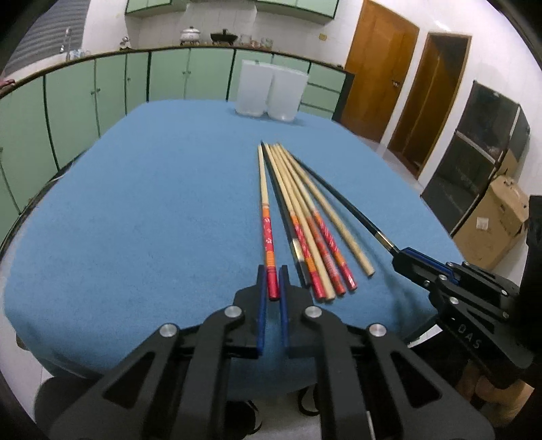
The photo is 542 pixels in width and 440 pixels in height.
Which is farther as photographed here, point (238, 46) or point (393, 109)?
point (393, 109)

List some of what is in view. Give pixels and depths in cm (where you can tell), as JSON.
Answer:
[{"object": "cardboard box", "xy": [494, 223]}, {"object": "blue tablecloth", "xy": [135, 203], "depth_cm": 16.8}, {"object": "red-handled chopstick", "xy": [266, 223], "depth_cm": 17.3}]

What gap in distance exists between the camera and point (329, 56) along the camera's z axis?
1.867 metres

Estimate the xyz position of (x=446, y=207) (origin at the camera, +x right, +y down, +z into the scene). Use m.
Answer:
(1.328, -0.106, 1.178)

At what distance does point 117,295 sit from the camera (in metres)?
0.105

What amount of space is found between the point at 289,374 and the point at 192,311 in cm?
7.1

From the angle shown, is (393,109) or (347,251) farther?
(393,109)

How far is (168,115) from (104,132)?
1.527 m

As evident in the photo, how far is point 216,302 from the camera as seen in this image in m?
0.124

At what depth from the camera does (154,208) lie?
169 millimetres

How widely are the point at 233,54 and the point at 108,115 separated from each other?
4.181 feet

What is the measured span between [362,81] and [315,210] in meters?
2.829

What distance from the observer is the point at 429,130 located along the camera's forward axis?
2218 millimetres

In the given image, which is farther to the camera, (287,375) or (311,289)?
(311,289)

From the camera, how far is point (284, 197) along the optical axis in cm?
21.1

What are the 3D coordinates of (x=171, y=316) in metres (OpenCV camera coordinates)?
(-0.062, 0.059, 0.108)

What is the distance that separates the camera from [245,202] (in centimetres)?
20.0

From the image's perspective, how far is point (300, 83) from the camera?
1.253 feet
